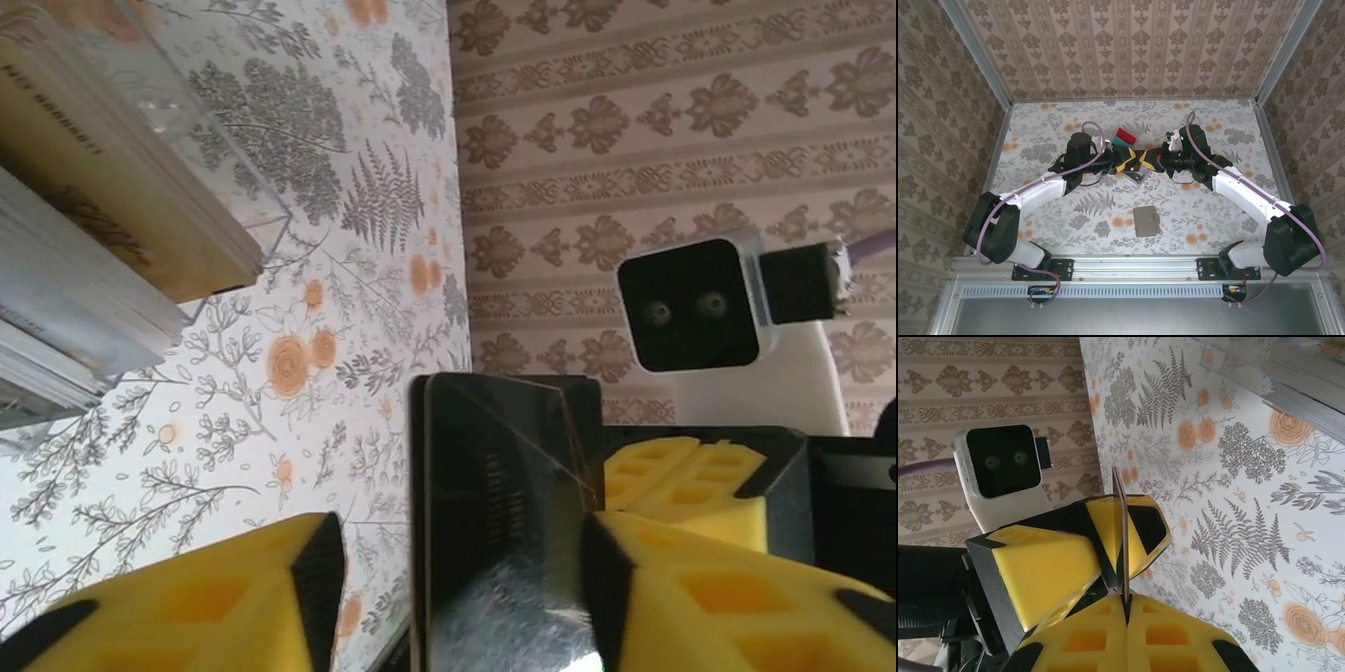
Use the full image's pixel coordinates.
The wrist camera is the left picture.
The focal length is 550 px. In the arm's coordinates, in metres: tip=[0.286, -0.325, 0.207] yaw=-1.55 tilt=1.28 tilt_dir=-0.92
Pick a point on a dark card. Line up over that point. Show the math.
Dark card: pixel (504, 547)
Going straight down, the gripper lands at: (463, 536)
Offset right in the picture ≈ -0.001 m
Offset up in the picture ≈ -0.001 m
Picture right, in the arm's axes = (cos(yaw), sin(yaw)) = (cos(-1.55), sin(-1.55)) = (0.021, -1.000)
Picture up, in the arm's axes = (-sin(yaw), cos(yaw)) = (1.000, 0.021)
Move = offset right * picture right + offset up * picture up = -0.001 * (0.021, -1.000) + (-0.001) * (1.000, 0.021) = (-0.001, 0.001) m
New position = tip + move = (0.286, -0.325) + (-0.001, 0.001) = (0.285, -0.324) m
Length of the move = sqrt((-0.001)^2 + 0.001^2) = 0.001 m
Lined up before the move (within 0.02 m)? 0.001 < 0.02, so yes
